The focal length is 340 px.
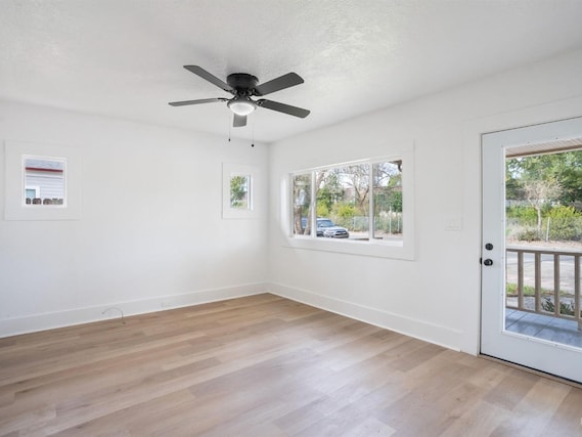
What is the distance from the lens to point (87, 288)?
164 inches

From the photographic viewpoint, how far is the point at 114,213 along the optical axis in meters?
4.35

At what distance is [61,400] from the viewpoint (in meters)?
2.40

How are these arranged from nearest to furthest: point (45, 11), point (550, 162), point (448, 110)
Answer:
1. point (45, 11)
2. point (550, 162)
3. point (448, 110)

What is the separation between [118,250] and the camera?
439 centimetres

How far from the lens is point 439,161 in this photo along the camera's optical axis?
3.48 meters

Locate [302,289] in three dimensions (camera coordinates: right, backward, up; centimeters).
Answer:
(17, -519, -109)

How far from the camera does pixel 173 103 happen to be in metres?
2.85

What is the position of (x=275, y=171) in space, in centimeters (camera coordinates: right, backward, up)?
(-26, -571, 80)

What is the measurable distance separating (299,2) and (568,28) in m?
1.85

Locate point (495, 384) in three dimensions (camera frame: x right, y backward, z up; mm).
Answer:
(1603, -2643, -1299)

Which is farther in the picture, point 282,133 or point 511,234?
point 282,133

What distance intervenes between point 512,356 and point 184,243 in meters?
4.12

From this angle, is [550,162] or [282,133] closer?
[550,162]

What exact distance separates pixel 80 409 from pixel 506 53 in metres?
4.08

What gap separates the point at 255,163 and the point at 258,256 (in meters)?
1.59

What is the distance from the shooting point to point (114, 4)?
2.02m

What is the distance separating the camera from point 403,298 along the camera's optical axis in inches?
150

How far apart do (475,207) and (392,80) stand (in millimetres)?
1425

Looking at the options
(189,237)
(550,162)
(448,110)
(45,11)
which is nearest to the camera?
(45,11)

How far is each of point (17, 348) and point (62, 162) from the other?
2092 mm

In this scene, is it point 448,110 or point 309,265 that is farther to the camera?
point 309,265

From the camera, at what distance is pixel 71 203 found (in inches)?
159
